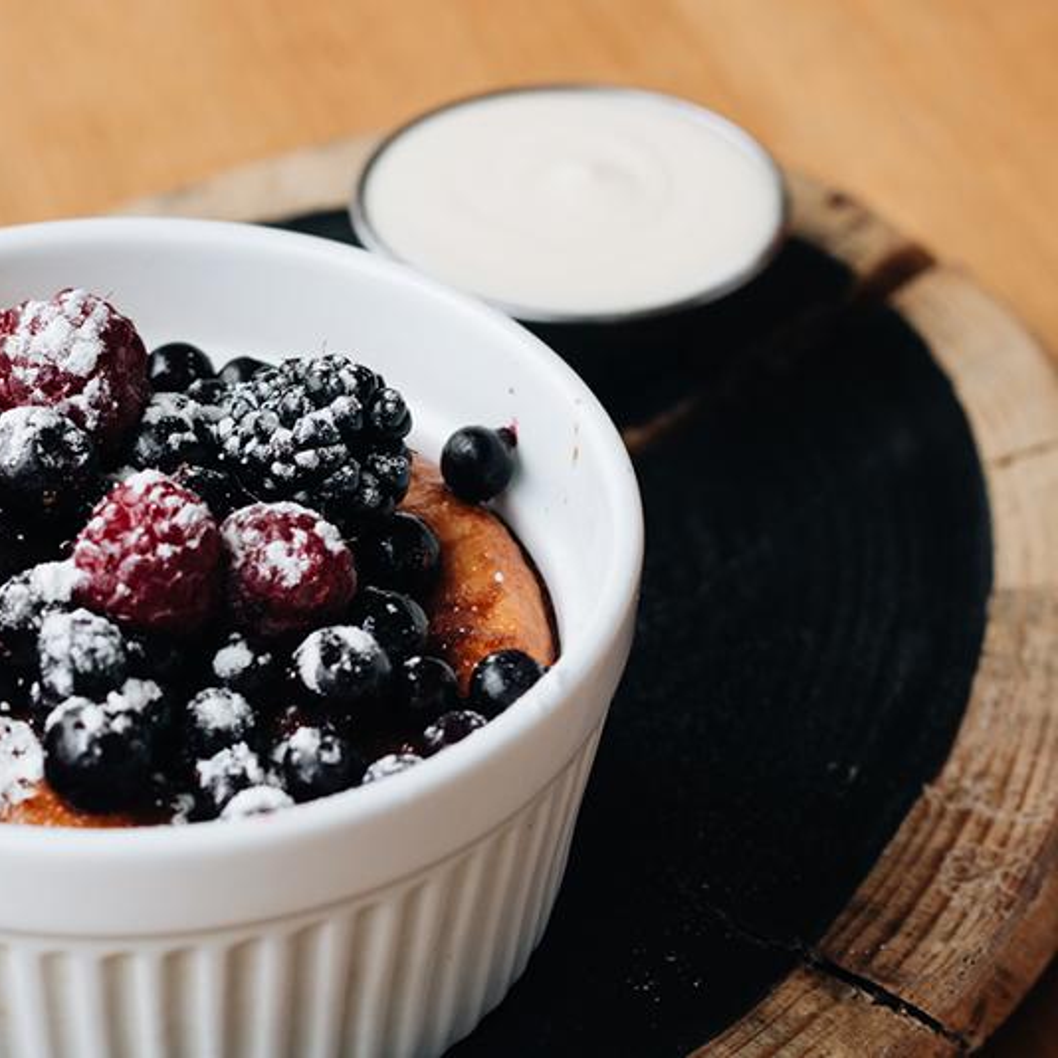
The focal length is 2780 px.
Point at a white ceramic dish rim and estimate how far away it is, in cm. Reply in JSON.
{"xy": [64, 837], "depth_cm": 24.3}
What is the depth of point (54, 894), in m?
0.25
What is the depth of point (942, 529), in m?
0.35
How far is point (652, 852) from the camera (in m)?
0.31
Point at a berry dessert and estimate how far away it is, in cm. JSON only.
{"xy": [113, 583], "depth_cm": 26.2}
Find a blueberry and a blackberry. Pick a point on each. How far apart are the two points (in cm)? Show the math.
Blueberry: at (40, 460), depth: about 27.3 cm
Blackberry: at (316, 436), depth: about 27.9 cm
Gap across the image: about 2.7 cm
Depth gap = 27.9 - 27.3 = 0.6 cm
Distance = sqrt(gap across the image^2 + depth gap^2) = sqrt(2.7^2 + 0.6^2) = 2.8 cm
